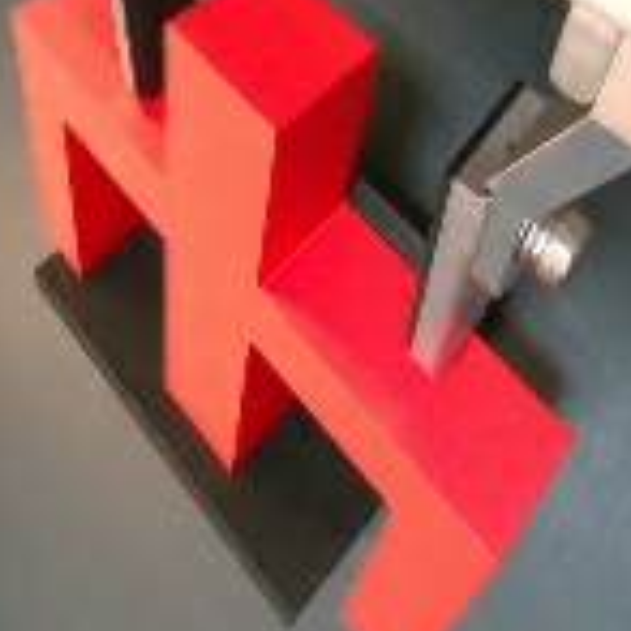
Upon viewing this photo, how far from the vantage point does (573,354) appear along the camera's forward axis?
0.189 metres

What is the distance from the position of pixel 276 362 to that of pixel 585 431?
0.297 ft

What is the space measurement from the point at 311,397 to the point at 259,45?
0.056 m

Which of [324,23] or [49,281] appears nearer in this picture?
[324,23]

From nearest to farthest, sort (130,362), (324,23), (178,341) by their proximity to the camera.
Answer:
(324,23)
(178,341)
(130,362)

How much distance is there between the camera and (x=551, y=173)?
4.17 inches

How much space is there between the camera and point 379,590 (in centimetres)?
16.2

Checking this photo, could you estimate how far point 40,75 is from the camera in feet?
0.574

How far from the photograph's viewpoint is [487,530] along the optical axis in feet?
0.420

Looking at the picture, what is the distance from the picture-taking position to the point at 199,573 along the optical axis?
236 millimetres

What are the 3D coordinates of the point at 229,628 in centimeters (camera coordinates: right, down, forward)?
(-3.0, 8.2, 23.2)

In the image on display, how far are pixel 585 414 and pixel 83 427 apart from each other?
0.178 meters

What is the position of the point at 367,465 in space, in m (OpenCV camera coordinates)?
(0.011, 0.024, 0.143)

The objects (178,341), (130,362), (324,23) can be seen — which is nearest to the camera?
(324,23)

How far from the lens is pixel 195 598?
0.778ft

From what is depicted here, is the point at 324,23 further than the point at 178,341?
No

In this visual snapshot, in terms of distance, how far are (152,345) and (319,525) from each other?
68mm

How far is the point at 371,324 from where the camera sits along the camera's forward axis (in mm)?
145

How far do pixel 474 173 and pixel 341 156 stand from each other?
3.7cm

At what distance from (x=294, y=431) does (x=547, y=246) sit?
0.350 feet

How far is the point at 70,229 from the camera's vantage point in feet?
0.674

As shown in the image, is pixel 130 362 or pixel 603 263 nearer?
pixel 603 263

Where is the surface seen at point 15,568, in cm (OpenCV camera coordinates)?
(-12.8, 8.1, 27.2)
